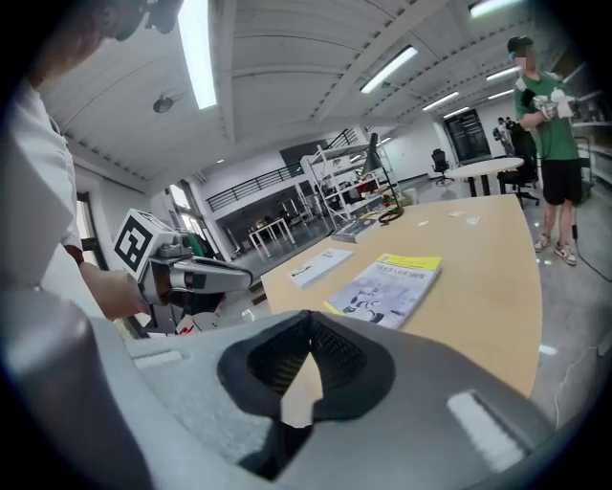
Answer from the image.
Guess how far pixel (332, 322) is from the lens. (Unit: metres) The depth is 0.089 metres.
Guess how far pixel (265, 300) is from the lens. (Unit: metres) The depth is 2.152 metres.
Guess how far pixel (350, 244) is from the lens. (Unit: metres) The depth is 0.700 metres.
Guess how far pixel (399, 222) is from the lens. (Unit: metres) The depth is 0.668 metres.
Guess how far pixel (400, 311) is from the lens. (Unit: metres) The depth is 0.231 metres.
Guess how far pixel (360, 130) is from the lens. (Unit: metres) The depth is 3.396 metres.
